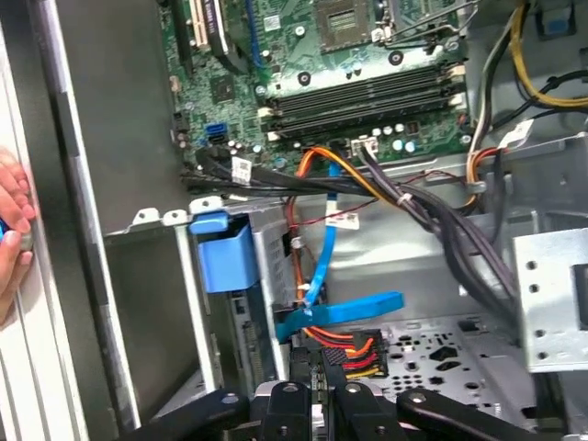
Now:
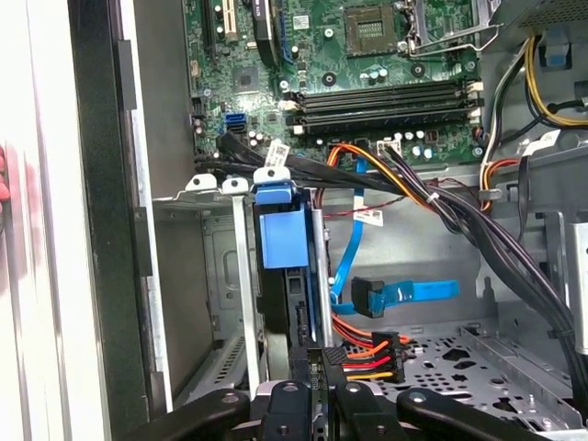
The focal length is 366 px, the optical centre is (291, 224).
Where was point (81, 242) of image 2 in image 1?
hidden
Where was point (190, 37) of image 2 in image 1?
[168, 52]
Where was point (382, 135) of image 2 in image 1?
[360, 132]
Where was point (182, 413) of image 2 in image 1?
on the gripper
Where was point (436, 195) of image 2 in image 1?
[408, 195]
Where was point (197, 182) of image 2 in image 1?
[142, 216]
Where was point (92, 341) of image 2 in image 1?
hidden
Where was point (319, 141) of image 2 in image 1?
[296, 145]
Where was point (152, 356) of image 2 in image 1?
[116, 374]
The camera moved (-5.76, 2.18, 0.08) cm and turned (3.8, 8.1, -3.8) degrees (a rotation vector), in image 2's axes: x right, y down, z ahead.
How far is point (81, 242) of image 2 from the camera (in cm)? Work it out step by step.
Match in image 1: hidden, so can't triangulate
Depth: about 34.1 cm
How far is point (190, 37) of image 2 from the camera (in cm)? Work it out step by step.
Match in image 1: (168, 52)
Lens distortion: small
Without the rotation = (168, 52) rotated by (-3.8, -8.1, 3.8) degrees = (123, 62)
Disparity in x = 123 - 190 = -67 px
Pixels from centre = 123 - 291 = -168 px
Depth = (focal length * move right - pixels from centre * move ahead) / disparity = (366 * (-5.76) - (-168) * 0.08) / (-67) = (-2108.16 - (-13.44)) / (-67) = -2094.72 / (-67) = 31.3 cm
